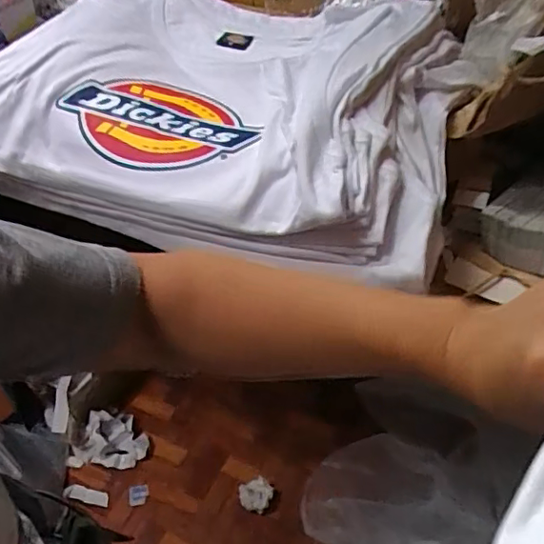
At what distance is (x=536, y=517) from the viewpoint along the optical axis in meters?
0.18

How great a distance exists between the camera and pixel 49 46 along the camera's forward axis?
2.237 ft

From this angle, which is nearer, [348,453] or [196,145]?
[196,145]

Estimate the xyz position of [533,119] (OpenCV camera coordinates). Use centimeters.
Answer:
(29.2, -16.9, 64.0)

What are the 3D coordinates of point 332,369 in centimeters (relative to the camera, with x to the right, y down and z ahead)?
(3.4, 5.4, 30.8)

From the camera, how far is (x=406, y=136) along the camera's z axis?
555mm

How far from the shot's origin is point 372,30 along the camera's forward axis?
0.64 metres

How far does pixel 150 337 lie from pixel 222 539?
106.6 cm

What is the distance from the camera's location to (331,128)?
523mm

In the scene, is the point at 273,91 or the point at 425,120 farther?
the point at 273,91

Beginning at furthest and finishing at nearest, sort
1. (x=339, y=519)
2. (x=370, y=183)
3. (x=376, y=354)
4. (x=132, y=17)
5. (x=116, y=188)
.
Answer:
(x=339, y=519) > (x=132, y=17) > (x=116, y=188) > (x=370, y=183) > (x=376, y=354)

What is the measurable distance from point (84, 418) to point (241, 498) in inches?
16.94

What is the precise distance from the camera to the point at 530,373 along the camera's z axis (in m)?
0.21

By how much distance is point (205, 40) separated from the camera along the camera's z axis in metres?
0.74

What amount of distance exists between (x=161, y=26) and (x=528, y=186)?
1.622ft

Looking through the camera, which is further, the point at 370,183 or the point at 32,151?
the point at 32,151

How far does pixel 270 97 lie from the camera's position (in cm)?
62.0

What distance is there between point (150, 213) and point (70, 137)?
0.13m

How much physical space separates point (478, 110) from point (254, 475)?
1.00m

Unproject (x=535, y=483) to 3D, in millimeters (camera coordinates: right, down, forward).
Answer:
(93, 75, 196)

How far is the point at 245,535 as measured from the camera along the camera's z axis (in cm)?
122.2

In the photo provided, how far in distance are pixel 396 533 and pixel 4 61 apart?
87.7 centimetres

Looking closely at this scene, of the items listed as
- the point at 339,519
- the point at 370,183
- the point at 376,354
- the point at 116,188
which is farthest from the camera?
the point at 339,519
